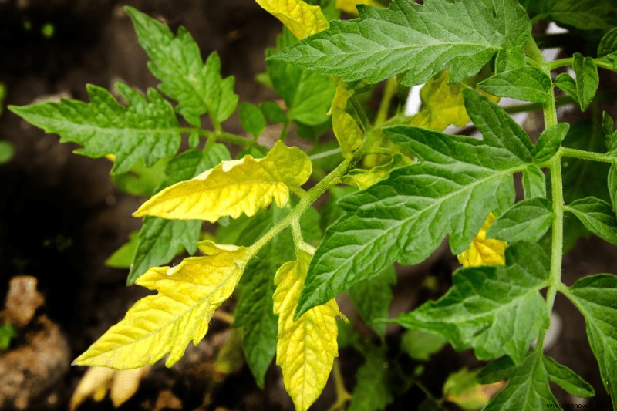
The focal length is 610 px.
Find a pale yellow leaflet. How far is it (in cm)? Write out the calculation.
Pixel: (233, 187)
Endpoints: (136, 215), (310, 164)
Span in the image = sqrt((310 - 136)**2 + (215 - 164)**2) = 181 px
True span ~ 5.5 cm
Depth = focal length * true span / span in the image = 610 * 5.5 / 181 = 18.5 cm
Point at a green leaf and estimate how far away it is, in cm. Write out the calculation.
Pixel: (421, 203)
Endpoints: (296, 311), (518, 126)
Span in the image = sqrt((518 - 296)**2 + (311 - 126)**2) = 289 px
True span ~ 8.2 cm
Depth = focal length * true span / span in the image = 610 * 8.2 / 289 = 17.3 cm
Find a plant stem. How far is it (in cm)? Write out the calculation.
Pixel: (303, 204)
Endpoints: (248, 255), (355, 156)
Span in the image = sqrt((355 - 248)**2 + (255 - 156)**2) = 146 px
True span ~ 4.7 cm
Depth = focal length * true span / span in the image = 610 * 4.7 / 146 = 19.6 cm
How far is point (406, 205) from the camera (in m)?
0.173
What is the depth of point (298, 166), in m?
0.200
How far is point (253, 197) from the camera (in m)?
0.191
